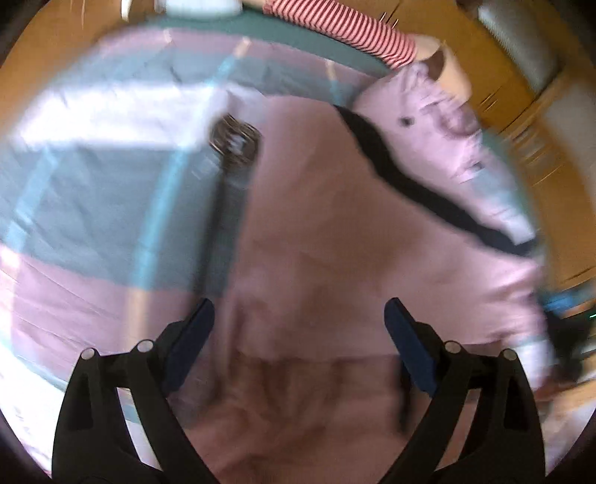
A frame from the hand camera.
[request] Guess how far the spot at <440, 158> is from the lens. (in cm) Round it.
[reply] 34 cm
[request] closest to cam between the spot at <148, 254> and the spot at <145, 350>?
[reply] the spot at <145, 350>
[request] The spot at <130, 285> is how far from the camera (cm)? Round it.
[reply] 16 cm
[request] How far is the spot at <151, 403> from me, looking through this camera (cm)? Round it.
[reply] 4 cm
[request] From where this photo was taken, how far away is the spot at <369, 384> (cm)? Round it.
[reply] 16 cm
